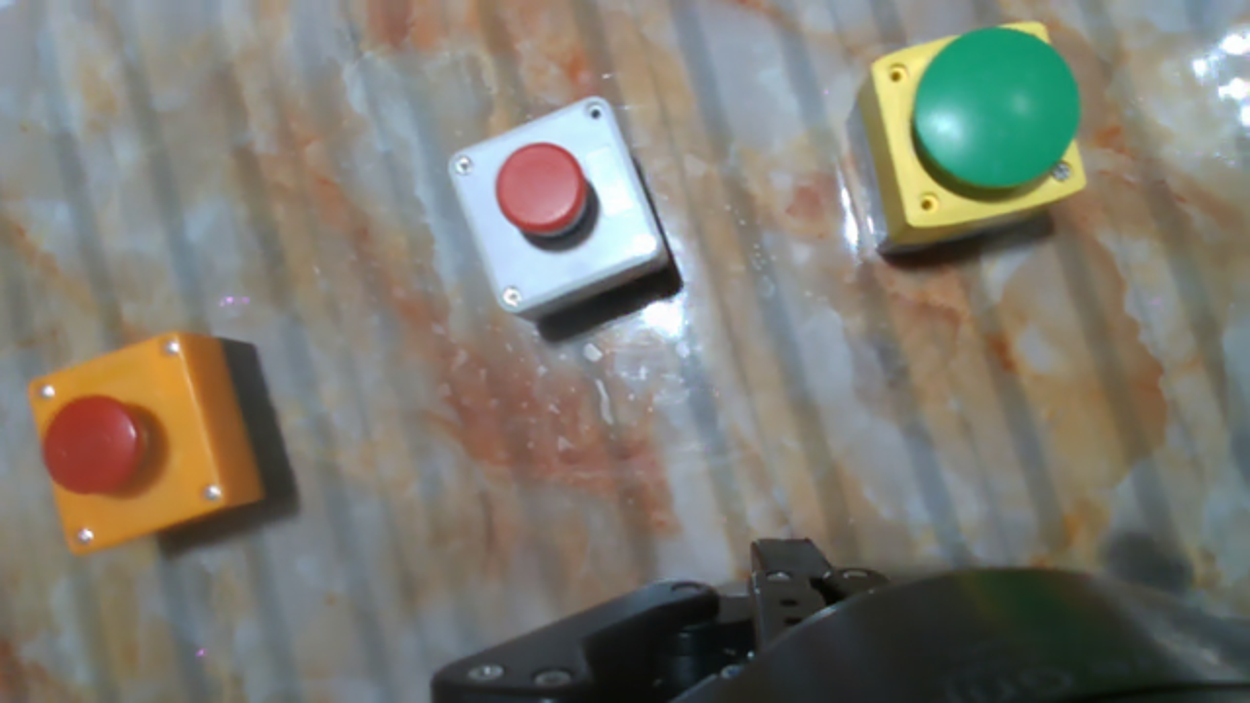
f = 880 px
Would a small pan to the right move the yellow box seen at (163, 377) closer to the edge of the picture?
yes
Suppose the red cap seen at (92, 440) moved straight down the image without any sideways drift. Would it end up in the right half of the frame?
no
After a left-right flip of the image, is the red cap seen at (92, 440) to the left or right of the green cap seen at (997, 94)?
right
